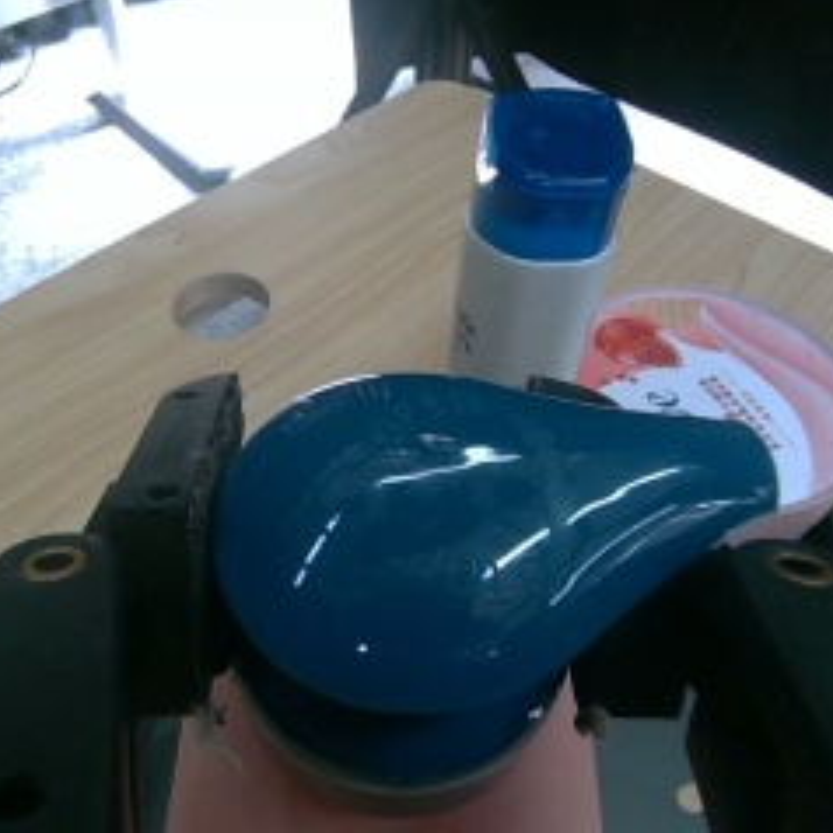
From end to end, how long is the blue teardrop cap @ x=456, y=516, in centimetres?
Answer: roughly 5.0 centimeters
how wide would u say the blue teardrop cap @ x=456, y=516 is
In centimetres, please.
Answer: roughly 3.2 centimeters
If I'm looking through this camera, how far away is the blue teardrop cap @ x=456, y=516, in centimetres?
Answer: roughly 7.3 centimeters
